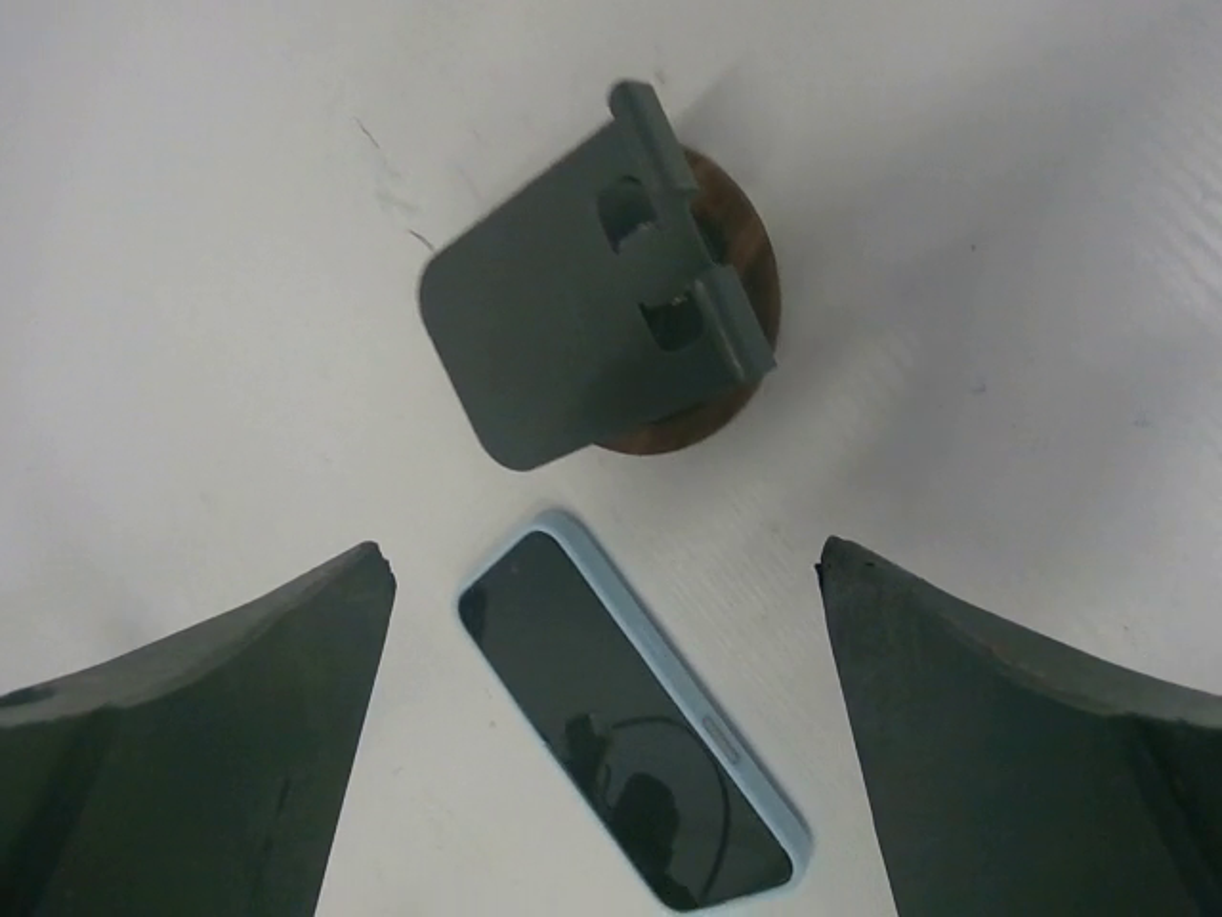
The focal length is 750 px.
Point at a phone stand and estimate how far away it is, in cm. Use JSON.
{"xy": [592, 314], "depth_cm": 18.6}
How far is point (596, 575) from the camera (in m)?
0.26
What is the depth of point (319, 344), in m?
0.32
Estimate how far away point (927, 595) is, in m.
0.11
